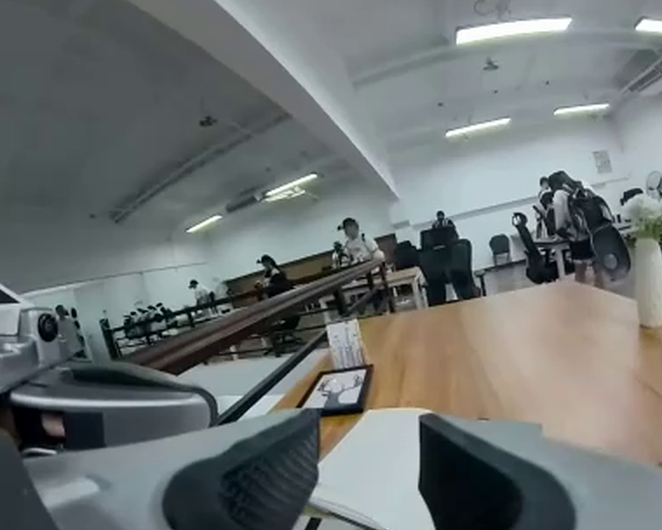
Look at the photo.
From where this photo was taken, how far away is the surface at (x=492, y=208)? (Unit: cm)
518 centimeters.
Let me know whether the surface at (x=544, y=424) is farther from the camera than 50 centimeters. Reply YES or NO.
NO.
Can you tell me whether the surface at (x=443, y=469) or the surface at (x=546, y=494) is closer to the camera?
The surface at (x=546, y=494).
how far is the surface at (x=546, y=494) from the surface at (x=443, y=469) in real life
(Unit: cm)
4 centimeters.
Please report the distance between the lens and the surface at (x=469, y=293). (Unit: cm)
220 centimeters.
Is the surface at (x=485, y=169) in excess of 990 centimeters from the lens? Reply YES or NO.
NO.
Could you estimate how far the surface at (x=424, y=65) is from the camera? (Unit: cm)
310 centimeters.
